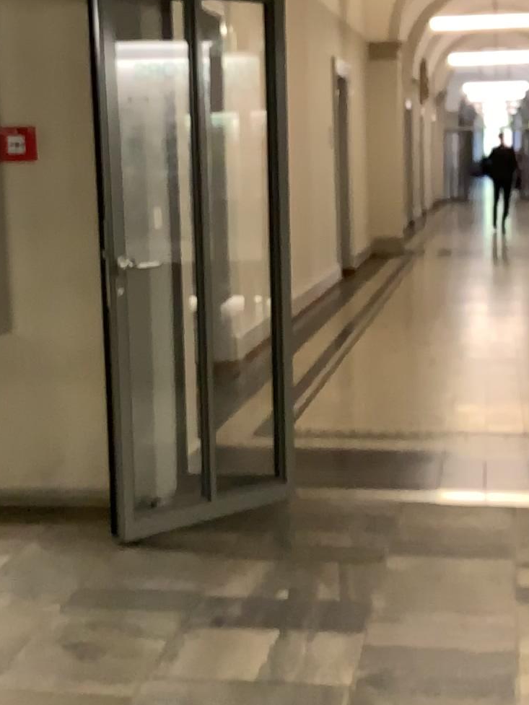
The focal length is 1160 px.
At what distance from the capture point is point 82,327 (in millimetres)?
4799

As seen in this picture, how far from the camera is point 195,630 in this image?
3626 millimetres

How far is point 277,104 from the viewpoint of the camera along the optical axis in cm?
460

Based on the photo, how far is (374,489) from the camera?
15.7 ft

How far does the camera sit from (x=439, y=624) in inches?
141

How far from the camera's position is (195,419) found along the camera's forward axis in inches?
181

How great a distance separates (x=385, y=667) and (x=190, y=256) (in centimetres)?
179

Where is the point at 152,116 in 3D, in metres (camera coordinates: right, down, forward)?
(-0.40, -0.86, 4.21)

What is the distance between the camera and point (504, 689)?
315 cm

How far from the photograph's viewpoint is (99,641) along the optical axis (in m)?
3.57

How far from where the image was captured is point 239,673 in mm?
3323

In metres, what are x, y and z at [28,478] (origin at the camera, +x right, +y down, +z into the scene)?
(-0.98, 0.53, 4.95)

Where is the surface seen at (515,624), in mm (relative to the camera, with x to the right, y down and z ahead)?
(769, 833, 3550)
